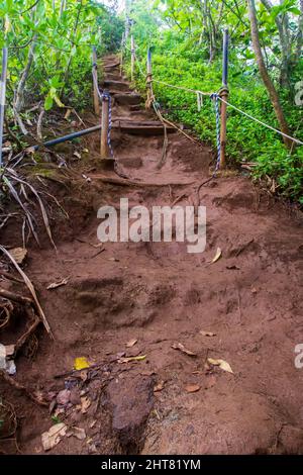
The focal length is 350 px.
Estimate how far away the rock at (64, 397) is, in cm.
206.9
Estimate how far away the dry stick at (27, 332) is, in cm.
231.4
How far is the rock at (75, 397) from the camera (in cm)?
206.8
